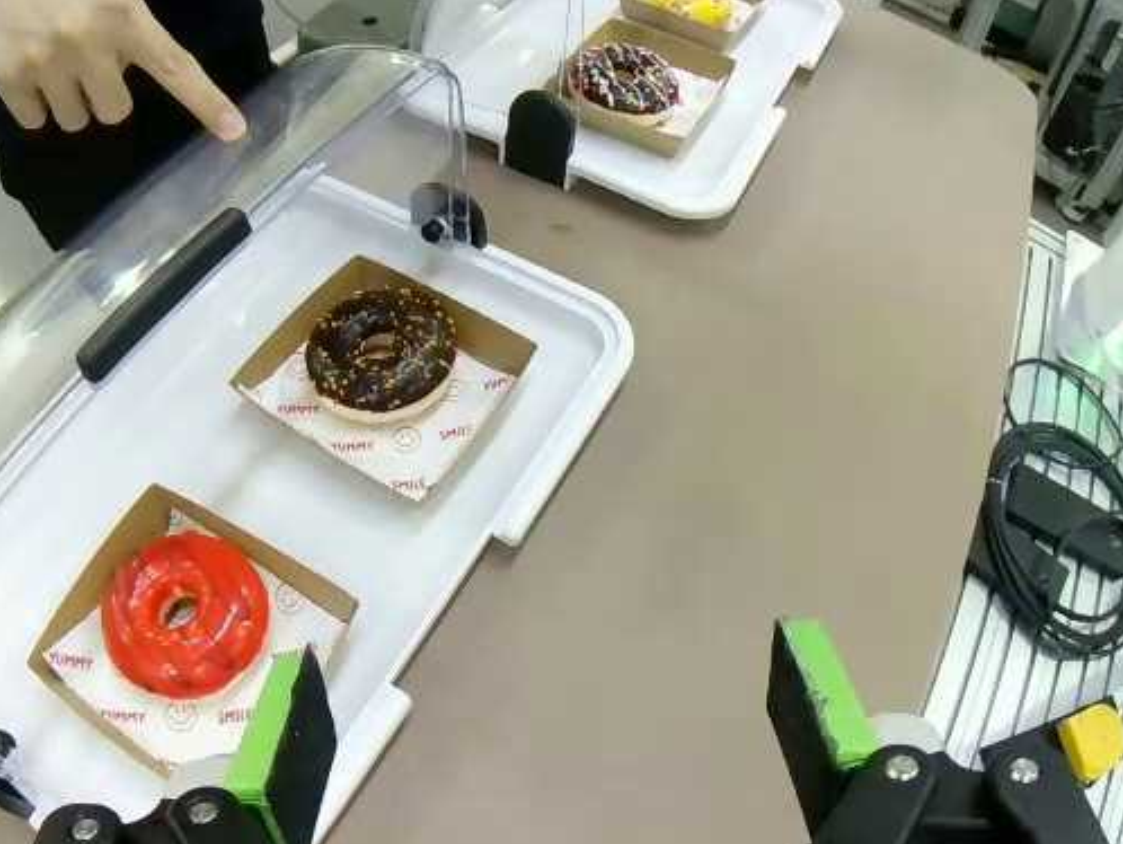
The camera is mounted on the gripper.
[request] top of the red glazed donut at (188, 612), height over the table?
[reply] It reaches 4.3 cm.
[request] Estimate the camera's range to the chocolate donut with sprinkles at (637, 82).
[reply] The depth is 64.6 cm.
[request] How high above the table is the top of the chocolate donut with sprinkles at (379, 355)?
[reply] Its top is 4.4 cm up.
